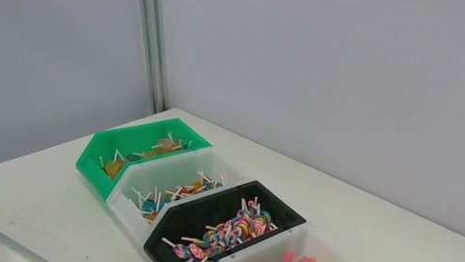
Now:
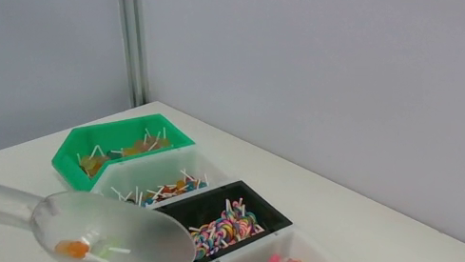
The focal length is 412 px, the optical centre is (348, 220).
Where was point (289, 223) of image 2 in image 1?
[303, 221]
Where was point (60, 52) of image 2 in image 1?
[85, 61]
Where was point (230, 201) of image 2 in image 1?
[246, 200]
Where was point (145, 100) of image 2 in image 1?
[164, 107]
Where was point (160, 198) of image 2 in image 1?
[178, 198]
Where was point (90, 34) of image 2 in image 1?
[113, 44]
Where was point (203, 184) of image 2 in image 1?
[220, 184]
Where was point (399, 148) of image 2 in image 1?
[413, 148]
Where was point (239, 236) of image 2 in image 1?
[254, 234]
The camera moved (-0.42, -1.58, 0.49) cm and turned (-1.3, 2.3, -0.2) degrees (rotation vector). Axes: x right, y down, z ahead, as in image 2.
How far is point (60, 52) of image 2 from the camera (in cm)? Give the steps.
Same point in image 1: (85, 61)
Lens distortion: small
Corrected for the turn = (85, 61) rotated by (1.3, -2.3, 0.2) degrees = (59, 45)
Shift in y = 45 − 52 = -7 px, too small to triangulate
Estimated depth ≈ 75.8 cm
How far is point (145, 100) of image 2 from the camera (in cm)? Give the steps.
Same point in image 1: (164, 107)
Lens distortion: small
Corrected for the turn = (164, 107) rotated by (1.3, -2.3, 0.2) degrees = (143, 94)
Shift in y = 94 − 100 = -6 px, too small to triangulate
Estimated depth ≈ 95.7 cm
